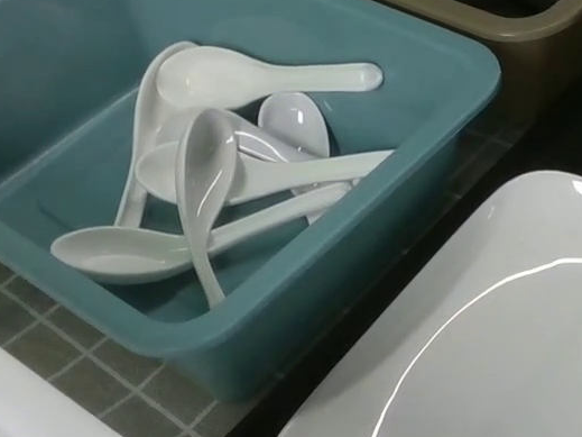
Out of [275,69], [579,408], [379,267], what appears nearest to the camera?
[579,408]

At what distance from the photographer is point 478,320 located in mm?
476

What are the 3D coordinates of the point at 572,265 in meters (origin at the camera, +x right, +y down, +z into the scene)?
(0.138, 0.023, 0.487)

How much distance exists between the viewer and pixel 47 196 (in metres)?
0.627

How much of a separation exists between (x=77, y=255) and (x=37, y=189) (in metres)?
0.118

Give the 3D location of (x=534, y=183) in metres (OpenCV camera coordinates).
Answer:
(0.124, -0.018, 0.510)

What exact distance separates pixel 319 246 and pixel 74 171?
0.858 ft

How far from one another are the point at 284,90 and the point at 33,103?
160 mm

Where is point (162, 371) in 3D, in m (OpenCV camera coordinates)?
(-0.064, 0.076, 0.511)

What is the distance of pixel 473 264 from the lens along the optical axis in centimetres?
49.5

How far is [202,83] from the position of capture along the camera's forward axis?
24.48 inches

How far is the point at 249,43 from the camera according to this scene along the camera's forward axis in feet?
2.036

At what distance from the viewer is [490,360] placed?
0.460 m

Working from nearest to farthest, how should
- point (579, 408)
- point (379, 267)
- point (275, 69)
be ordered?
point (579, 408)
point (379, 267)
point (275, 69)

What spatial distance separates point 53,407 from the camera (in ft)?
1.046

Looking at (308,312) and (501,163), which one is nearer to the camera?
(308,312)

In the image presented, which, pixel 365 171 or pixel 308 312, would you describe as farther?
pixel 365 171

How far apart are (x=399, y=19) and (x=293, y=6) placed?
75 mm

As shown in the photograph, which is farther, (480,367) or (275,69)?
(275,69)

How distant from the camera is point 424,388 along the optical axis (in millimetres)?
456

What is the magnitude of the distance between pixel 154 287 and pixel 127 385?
5.8 centimetres

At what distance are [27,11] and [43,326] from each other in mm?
196

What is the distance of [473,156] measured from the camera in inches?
22.59
